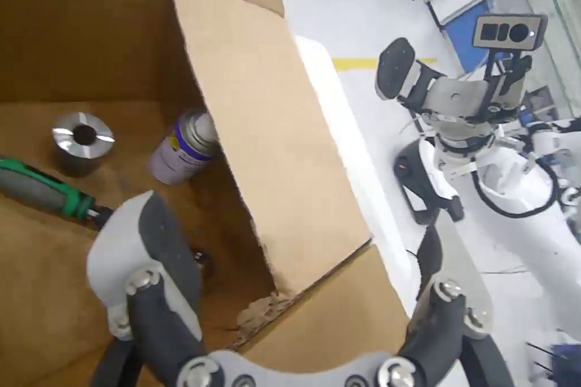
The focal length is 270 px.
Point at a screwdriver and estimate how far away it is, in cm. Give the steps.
Position in the image: (30, 187)
Edges: (31, 207), (46, 173)
Size in pixels = sqrt((46 - 31)^2 + (207 - 173)^2) = 37 px
Actual size ≈ 2.8 cm
Depth = focal length * actual size / size in pixels = 270 * 2.8 / 37 = 20.4 cm
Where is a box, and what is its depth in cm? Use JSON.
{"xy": [250, 86], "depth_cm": 19.6}
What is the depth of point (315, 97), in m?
0.254
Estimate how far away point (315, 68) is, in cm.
58.8
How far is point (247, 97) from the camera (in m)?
0.191
